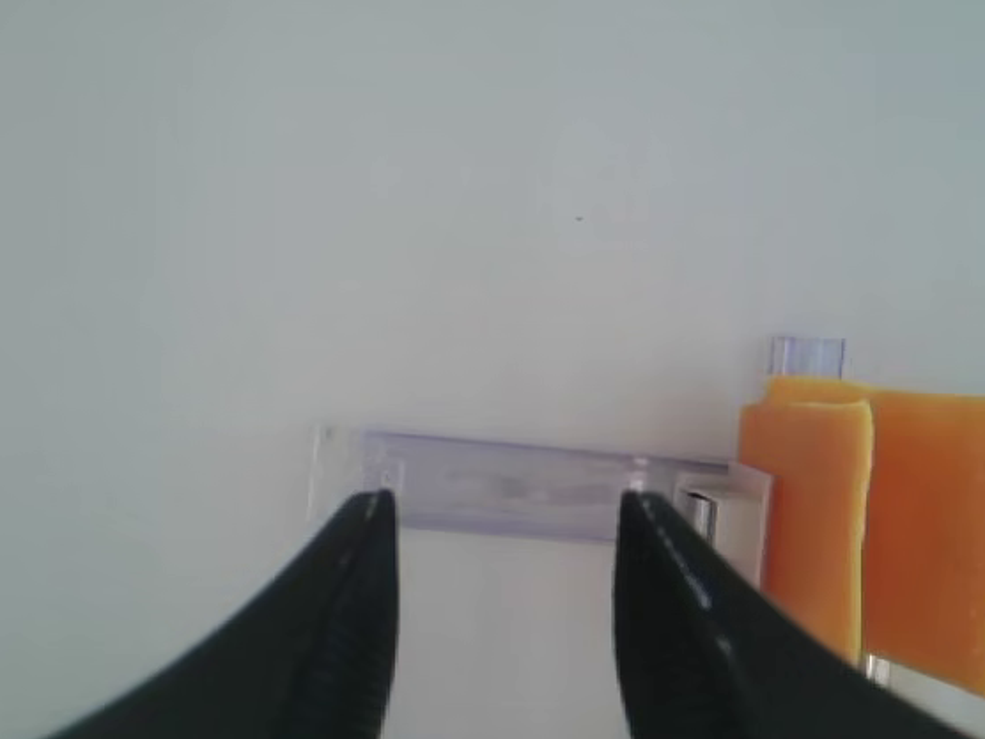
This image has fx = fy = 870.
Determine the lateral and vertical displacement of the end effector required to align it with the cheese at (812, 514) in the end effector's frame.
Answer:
Go 0.091 m right and 0.074 m down.
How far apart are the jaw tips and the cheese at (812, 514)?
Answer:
Distance is 0.164 m.
